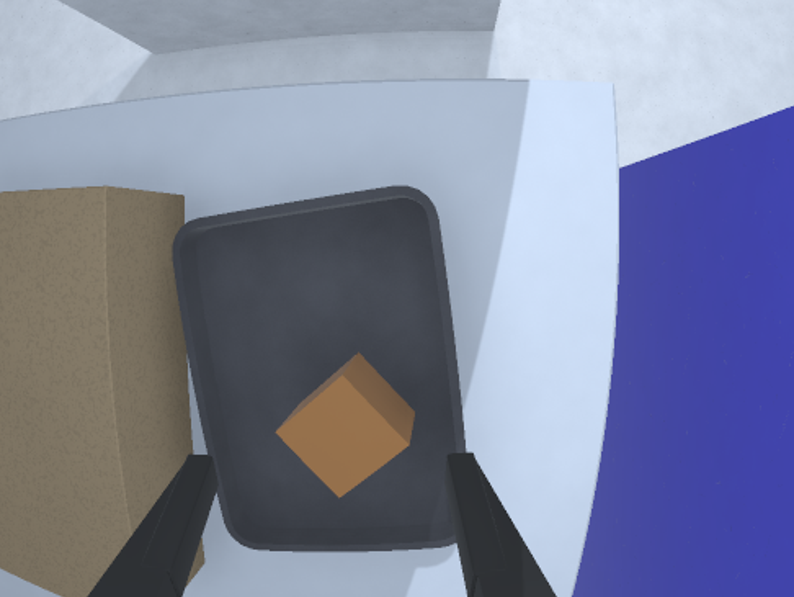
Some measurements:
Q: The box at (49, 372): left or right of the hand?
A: Left
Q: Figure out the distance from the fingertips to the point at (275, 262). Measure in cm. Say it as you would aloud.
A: Seventeen centimetres
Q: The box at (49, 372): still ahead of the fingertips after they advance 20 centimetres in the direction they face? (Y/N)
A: N
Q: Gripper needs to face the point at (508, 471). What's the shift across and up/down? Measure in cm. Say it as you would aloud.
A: Right: ten centimetres, down: ten centimetres
